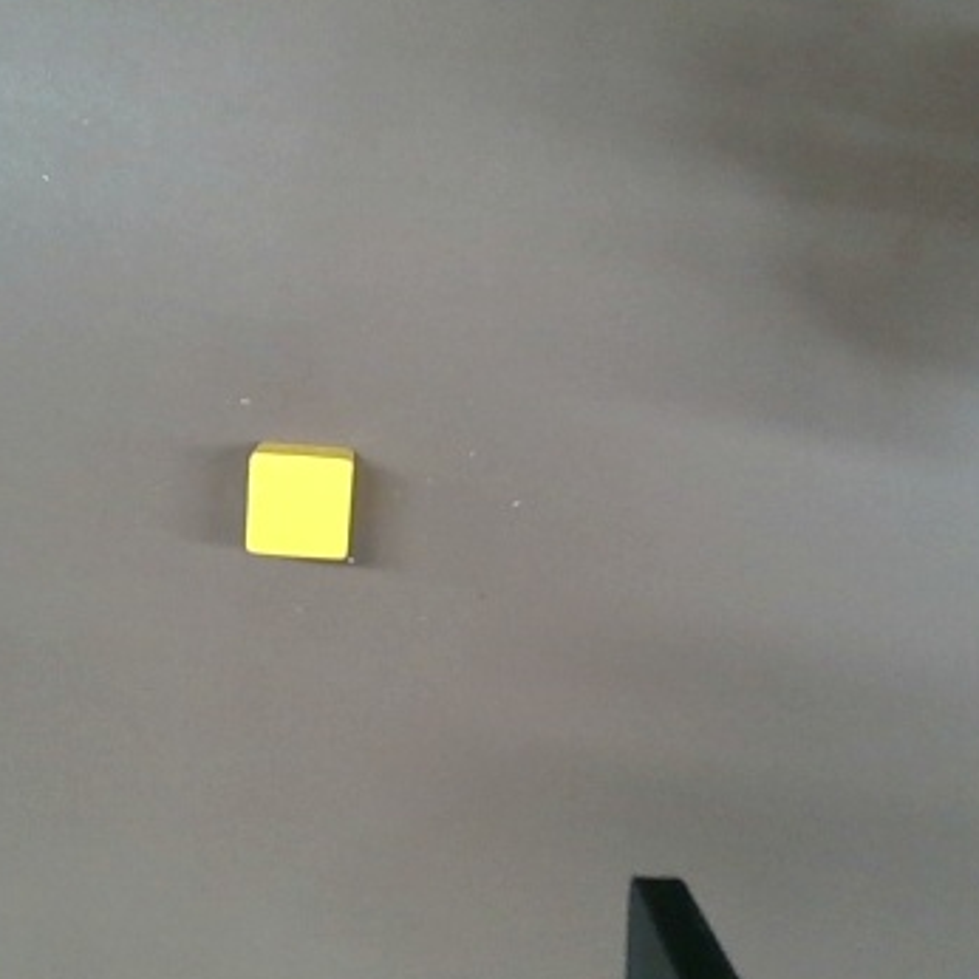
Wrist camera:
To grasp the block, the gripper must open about 5 centimeters.
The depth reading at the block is 52 centimeters.
